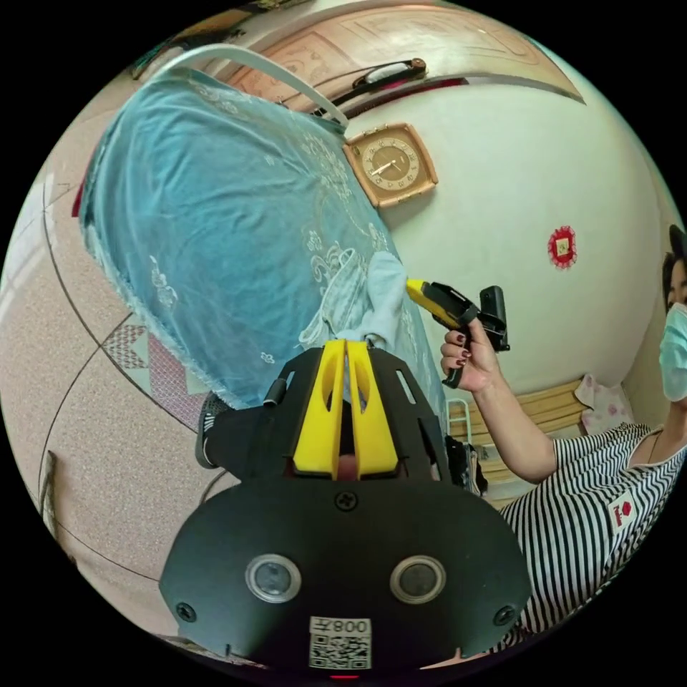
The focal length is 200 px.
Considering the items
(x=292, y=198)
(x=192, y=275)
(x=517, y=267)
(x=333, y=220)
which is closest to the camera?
(x=192, y=275)

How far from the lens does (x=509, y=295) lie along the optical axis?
1.286 m

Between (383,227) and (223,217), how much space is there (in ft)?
3.767

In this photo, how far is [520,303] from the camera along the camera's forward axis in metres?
1.285

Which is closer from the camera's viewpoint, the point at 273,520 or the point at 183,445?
the point at 273,520

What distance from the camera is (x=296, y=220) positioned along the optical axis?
0.369 m

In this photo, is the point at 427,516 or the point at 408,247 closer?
the point at 427,516

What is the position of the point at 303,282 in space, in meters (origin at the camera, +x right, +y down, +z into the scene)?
(-0.081, -0.128, 0.356)

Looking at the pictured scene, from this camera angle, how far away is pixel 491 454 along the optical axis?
1.727 m

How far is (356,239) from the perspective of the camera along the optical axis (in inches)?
26.30

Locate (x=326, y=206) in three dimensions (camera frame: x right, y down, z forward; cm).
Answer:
(-6.1, -43.9, 51.7)

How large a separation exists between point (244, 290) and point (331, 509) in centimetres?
30.4

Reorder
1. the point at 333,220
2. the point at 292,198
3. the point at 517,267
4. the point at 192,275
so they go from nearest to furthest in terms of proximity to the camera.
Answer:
the point at 192,275 → the point at 292,198 → the point at 333,220 → the point at 517,267

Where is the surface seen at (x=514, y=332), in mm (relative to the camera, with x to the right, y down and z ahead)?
(1539, -175, 1470)

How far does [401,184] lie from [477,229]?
0.604m

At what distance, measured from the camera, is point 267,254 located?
29.0cm

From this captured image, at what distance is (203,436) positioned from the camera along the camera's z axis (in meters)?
0.653

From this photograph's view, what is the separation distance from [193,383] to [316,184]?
895 mm

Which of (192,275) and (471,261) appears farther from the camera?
(471,261)

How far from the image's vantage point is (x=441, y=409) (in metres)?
1.744

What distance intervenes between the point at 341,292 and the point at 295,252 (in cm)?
12.6

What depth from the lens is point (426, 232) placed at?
118.6 cm

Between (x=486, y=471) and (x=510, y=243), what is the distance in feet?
7.206
